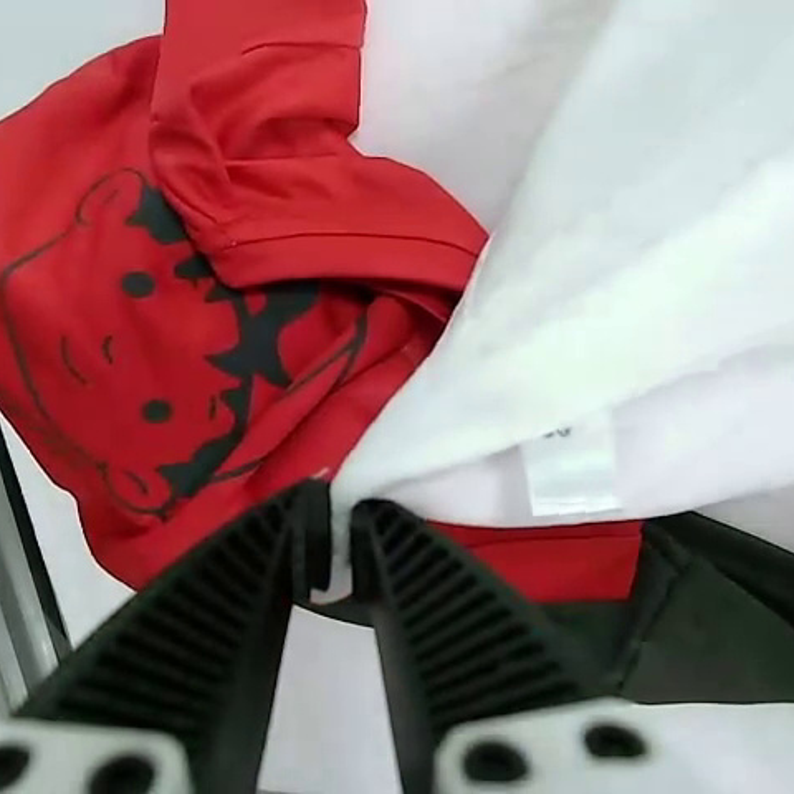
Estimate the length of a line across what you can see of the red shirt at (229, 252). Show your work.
True size: about 16.3 cm
Opposite edges: (1, 409), (366, 158)
Size in pixels = sqrt((366 - 1)^2 + (409 - 158)^2) = 443 px
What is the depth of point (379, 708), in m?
0.328
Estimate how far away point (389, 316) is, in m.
0.257
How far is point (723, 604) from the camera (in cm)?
23.6
